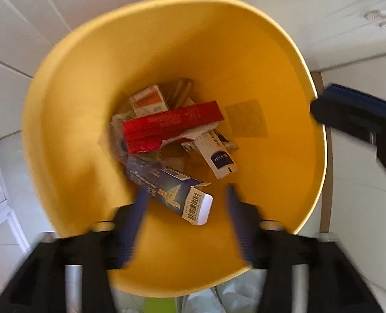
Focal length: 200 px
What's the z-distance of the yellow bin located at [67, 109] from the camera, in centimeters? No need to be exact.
approx. 13 cm

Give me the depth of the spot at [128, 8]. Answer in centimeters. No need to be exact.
approx. 9 cm

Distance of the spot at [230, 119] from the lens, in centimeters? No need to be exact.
approx. 28 cm

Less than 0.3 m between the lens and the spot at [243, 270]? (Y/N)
Y

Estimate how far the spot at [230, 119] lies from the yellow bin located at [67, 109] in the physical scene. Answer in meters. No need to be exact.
approx. 0.21 m

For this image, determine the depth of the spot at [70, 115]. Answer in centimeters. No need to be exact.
approx. 13 cm

